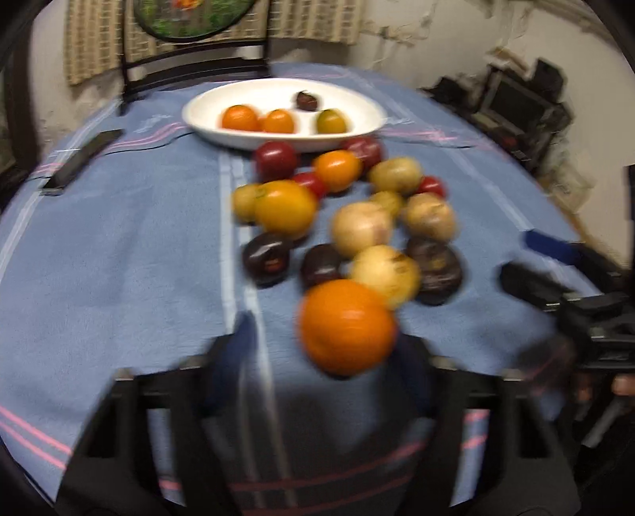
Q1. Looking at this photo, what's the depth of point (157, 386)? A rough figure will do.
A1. Depth: 6cm.

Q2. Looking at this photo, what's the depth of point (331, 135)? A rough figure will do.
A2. Depth: 20cm.

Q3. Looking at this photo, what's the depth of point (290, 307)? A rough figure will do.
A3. Depth: 13cm.

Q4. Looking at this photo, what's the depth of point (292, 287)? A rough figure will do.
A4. Depth: 14cm.

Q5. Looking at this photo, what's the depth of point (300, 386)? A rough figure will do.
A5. Depth: 10cm.

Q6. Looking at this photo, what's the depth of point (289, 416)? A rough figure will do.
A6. Depth: 9cm.

